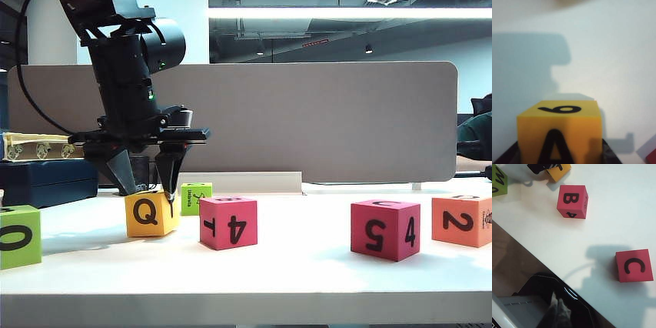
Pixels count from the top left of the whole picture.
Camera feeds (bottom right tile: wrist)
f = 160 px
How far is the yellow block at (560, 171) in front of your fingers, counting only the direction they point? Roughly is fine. 329 mm
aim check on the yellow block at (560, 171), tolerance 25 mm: no
